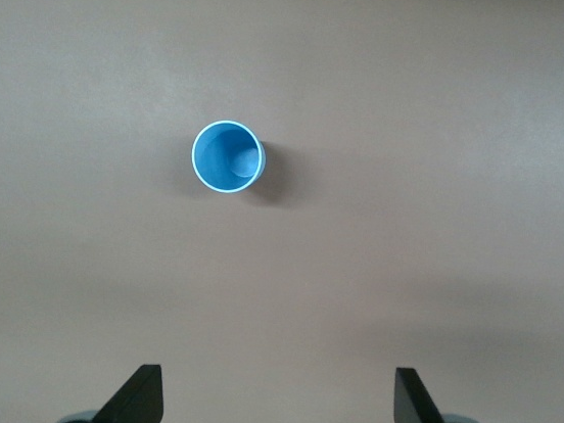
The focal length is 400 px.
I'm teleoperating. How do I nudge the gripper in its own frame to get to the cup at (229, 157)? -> left: 9.2cm, then up: 11.6cm, then forward: 39.0cm
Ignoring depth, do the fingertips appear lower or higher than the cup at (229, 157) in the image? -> lower
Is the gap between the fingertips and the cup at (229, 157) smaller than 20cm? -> nope
